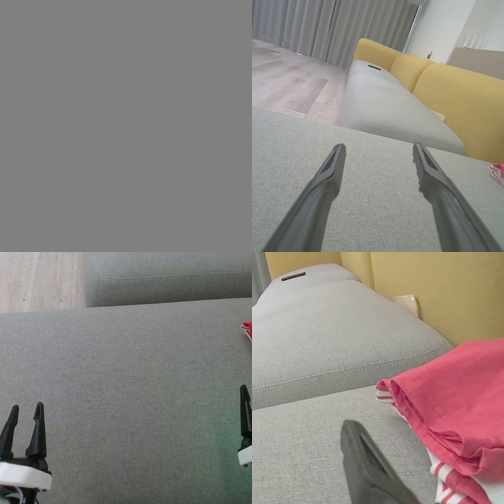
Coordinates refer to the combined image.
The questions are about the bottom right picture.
How far is the spot at (367, 466) located from the spot at (332, 265) (inches)? Round it.
=> 94
Find the distance between the spot at (288, 398) and the spot at (339, 288). Measure in inches. Round it.
=> 32
distance from camera to the spot at (332, 265) (inches)? Round it.
=> 91
